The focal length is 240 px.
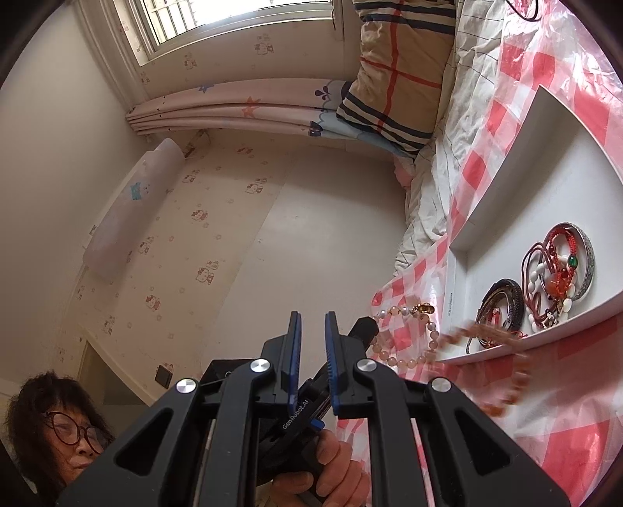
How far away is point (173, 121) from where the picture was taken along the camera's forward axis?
3.826 feet

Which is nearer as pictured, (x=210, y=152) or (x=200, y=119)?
(x=200, y=119)

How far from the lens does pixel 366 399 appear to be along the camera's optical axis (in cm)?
6.9

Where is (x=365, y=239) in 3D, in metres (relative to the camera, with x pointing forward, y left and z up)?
(1.022, -0.225, 0.096)

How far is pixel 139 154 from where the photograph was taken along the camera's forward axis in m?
1.45

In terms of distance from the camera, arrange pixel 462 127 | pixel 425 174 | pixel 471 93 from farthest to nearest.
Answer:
pixel 425 174 → pixel 462 127 → pixel 471 93

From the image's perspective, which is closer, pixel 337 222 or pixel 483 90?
pixel 483 90

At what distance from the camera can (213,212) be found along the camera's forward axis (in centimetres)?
119.3

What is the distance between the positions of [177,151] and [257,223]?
85.5 centimetres

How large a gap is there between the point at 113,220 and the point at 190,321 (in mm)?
751

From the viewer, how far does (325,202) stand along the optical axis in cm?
112.7

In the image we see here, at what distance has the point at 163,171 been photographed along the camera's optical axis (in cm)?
123.5

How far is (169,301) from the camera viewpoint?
0.99 m

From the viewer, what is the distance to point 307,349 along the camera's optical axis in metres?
0.86

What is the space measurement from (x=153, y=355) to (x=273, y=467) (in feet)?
3.56

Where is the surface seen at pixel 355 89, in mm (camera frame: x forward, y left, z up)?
(750, -167, 673)

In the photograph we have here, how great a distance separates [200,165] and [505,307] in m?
1.68
